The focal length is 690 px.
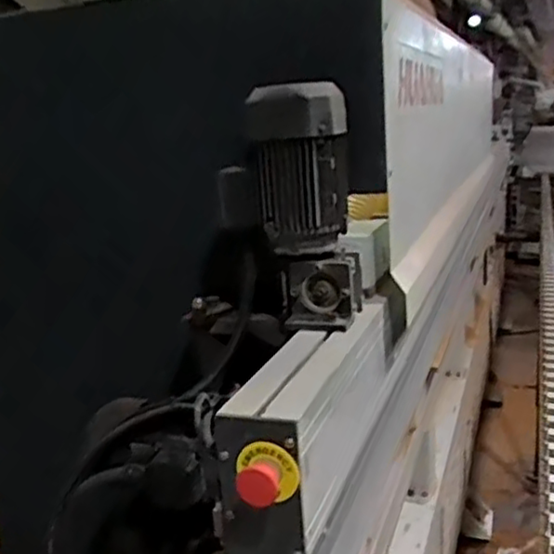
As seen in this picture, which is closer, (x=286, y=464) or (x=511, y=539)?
(x=286, y=464)

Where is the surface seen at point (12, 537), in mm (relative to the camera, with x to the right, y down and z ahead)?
(-556, 549, 1435)

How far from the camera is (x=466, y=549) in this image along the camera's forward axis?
2.320 m

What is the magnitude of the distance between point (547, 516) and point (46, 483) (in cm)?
98.6

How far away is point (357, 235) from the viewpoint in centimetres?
98.5

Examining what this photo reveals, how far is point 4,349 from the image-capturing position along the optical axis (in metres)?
1.354

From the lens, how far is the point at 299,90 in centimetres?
82.4

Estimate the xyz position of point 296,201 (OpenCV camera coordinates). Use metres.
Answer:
(0.023, -0.093, 0.847)

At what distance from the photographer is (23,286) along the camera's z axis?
1284mm

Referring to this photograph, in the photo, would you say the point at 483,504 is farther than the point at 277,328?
Yes

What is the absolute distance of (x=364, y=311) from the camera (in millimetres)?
919

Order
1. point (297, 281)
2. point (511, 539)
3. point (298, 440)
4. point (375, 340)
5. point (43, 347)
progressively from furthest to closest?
point (511, 539)
point (43, 347)
point (375, 340)
point (297, 281)
point (298, 440)

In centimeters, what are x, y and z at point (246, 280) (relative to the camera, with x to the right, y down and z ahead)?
(-4.2, 0.5, 96.1)

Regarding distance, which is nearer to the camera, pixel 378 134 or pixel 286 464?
pixel 286 464

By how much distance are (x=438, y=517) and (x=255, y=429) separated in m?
1.170

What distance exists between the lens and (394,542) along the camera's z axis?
1334 mm

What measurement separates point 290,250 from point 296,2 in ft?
1.148

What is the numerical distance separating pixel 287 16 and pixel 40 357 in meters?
0.788

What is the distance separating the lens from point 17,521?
143.3 cm

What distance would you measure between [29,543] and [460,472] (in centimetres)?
133.9

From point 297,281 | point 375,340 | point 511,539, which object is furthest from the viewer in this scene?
point 511,539

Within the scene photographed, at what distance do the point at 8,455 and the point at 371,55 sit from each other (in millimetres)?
1065

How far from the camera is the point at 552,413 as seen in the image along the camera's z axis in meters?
1.170
